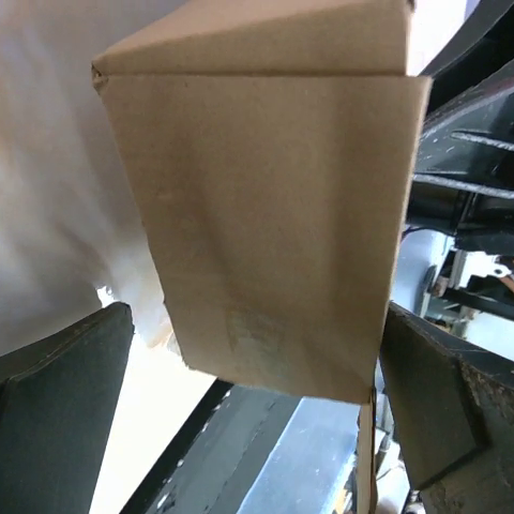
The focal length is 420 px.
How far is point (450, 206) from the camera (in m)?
0.375
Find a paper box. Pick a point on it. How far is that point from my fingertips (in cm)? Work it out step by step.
Where the fingertips would meet: pixel (251, 311), depth ≈ 14.9 cm
Paper box: pixel (266, 118), depth ≈ 8.4 cm
Ahead = object depth - fingertip depth = 8.4 - 14.9 = -6.5 cm
Right of the fingertips ≈ 0.3 cm
Down from the fingertips ≈ -4.7 cm
Distance = sqrt(ahead^2 + right^2 + down^2) = sqrt((-6.5)^2 + 0.3^2 + (-4.7)^2) = 8.0 cm
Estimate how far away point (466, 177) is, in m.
0.205
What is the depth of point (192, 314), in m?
0.132
